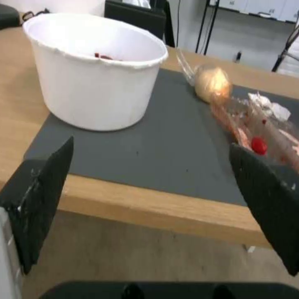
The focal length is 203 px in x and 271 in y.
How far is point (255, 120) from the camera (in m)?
0.400
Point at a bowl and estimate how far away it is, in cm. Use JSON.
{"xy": [95, 70], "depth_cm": 26.4}
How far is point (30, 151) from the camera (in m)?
0.267
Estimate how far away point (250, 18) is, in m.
2.738
